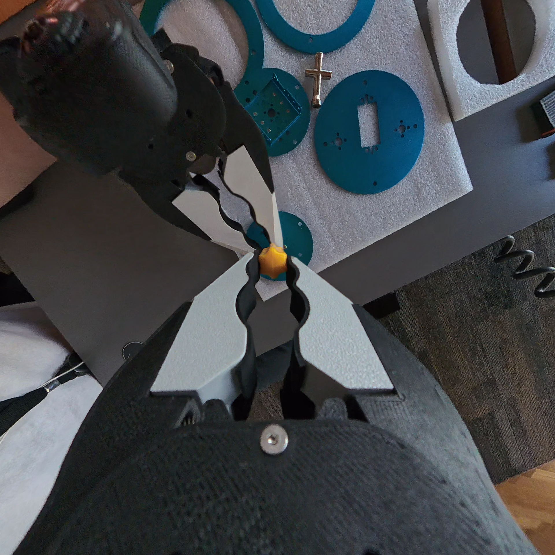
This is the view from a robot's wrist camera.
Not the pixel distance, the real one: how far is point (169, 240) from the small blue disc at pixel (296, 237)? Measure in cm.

about 14.6 cm

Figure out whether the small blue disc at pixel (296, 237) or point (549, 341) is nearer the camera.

the small blue disc at pixel (296, 237)

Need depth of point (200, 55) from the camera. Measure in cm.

about 22.9 cm

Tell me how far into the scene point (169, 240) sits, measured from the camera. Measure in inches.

about 10.6 in

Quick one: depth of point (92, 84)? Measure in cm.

about 6.1 cm

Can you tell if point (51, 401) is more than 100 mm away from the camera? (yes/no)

yes

